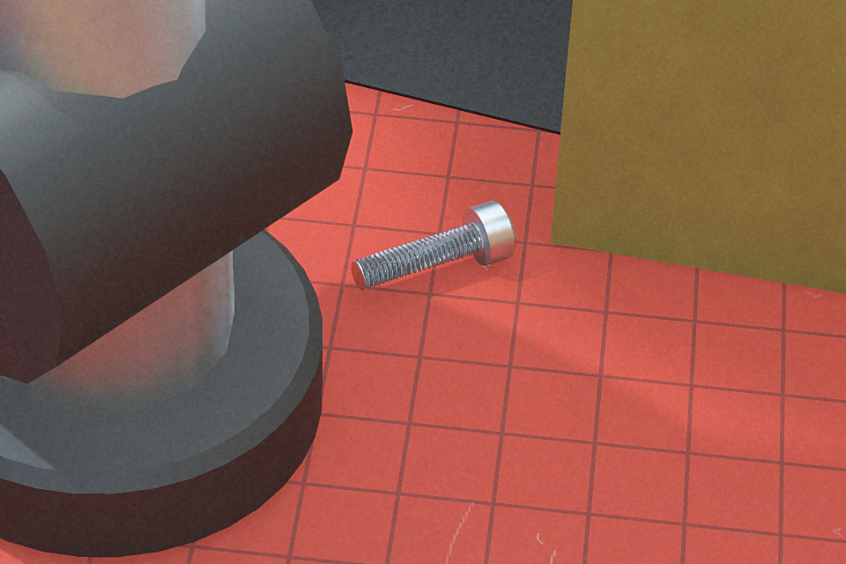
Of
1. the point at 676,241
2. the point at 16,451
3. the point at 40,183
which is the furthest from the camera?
the point at 676,241

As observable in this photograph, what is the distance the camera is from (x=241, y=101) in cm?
64.4

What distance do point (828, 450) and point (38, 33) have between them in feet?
0.90

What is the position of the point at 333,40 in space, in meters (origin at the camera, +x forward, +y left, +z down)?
(0.868, 0.031, -0.084)

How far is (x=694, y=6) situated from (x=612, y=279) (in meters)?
0.10

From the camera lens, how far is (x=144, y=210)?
62.9 cm

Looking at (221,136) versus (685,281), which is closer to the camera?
(221,136)

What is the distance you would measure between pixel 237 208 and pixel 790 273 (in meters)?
0.21

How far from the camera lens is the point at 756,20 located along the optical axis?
0.72 m

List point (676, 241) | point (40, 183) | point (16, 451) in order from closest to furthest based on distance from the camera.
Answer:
1. point (40, 183)
2. point (16, 451)
3. point (676, 241)

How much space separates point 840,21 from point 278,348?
0.18 meters

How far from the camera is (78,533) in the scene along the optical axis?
69.1 cm

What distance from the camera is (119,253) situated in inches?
24.71

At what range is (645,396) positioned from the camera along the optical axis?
0.75 m

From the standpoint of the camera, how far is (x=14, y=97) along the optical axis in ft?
2.01

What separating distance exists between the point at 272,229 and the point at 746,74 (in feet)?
0.54

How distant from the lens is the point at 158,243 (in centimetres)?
63.6

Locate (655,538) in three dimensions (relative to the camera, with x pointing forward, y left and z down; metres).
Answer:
(0.715, -0.066, 0.073)

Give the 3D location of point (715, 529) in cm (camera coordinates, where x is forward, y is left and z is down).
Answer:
(71.8, -8.4, 7.1)

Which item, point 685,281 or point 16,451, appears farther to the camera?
point 685,281

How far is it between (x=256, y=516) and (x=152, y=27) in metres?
0.16

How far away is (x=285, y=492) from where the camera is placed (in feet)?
2.37

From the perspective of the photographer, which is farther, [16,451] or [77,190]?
[16,451]
